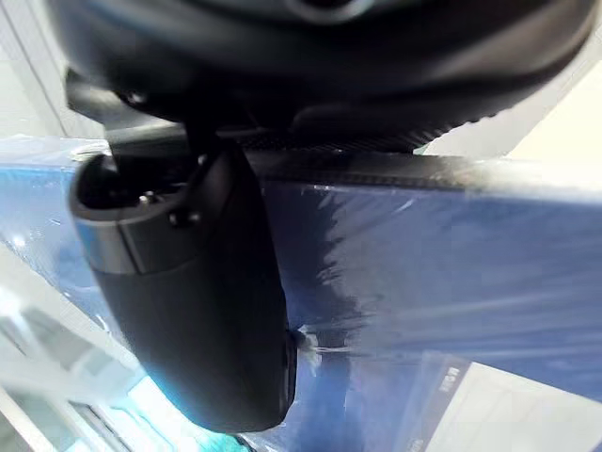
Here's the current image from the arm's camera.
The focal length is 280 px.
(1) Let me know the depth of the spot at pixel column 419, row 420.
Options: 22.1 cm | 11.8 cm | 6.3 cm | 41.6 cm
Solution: 11.8 cm
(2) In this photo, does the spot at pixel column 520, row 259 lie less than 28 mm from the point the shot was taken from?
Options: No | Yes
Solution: No
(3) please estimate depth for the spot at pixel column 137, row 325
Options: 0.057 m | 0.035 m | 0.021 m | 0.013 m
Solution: 0.057 m
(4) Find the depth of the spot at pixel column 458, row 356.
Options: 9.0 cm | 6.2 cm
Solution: 9.0 cm
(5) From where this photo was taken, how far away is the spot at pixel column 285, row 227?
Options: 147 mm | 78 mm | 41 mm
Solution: 78 mm
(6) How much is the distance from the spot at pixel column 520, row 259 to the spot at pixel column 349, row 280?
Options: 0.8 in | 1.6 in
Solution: 1.6 in
